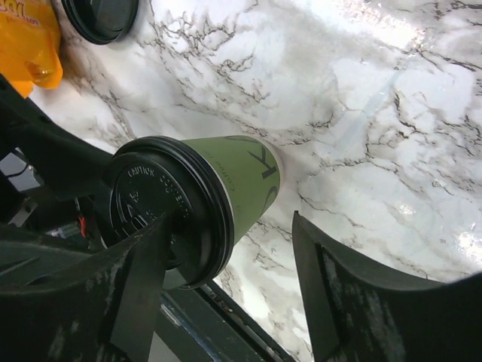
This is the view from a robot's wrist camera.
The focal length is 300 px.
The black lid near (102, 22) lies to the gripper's left.
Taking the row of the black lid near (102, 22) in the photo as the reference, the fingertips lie below it.
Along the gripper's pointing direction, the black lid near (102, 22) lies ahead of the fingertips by 9.2 inches.
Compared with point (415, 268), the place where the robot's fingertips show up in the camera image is higher.
